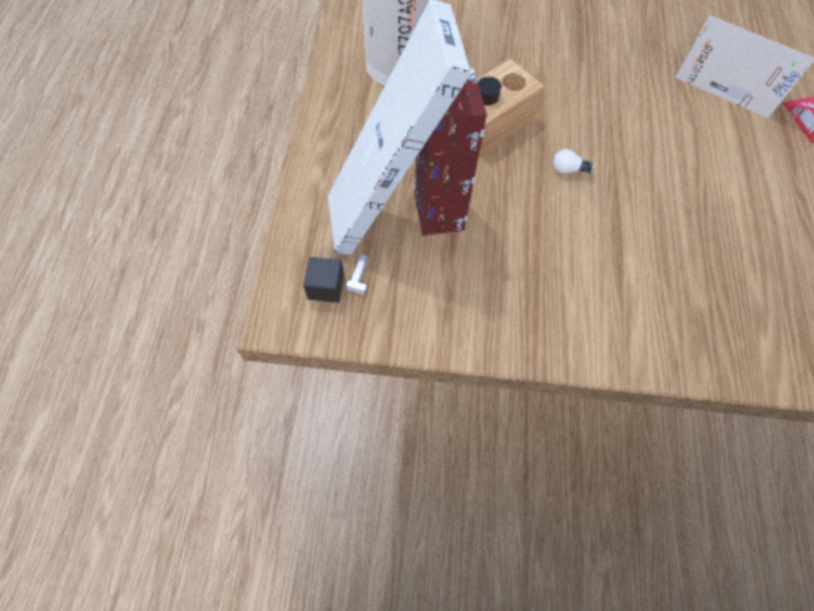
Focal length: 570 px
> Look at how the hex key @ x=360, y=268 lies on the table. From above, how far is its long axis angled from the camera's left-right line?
About 74 degrees
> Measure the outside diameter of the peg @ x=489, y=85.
About 2.3 centimeters
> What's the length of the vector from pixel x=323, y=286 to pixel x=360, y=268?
About 4.3 centimeters
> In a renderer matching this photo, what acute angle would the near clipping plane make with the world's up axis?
About 65 degrees
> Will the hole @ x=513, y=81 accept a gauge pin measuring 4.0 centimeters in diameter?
No
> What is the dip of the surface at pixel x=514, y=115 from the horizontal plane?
About 89 degrees
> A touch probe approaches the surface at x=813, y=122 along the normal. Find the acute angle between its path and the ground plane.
About 0 degrees
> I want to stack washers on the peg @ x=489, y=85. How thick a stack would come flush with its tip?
About 1.3 centimeters
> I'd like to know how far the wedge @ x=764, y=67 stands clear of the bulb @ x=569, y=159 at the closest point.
About 16.3 centimeters
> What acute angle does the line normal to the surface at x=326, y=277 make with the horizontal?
About 90 degrees
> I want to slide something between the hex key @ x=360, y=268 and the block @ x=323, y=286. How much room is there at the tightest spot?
About 0.4 centimeters
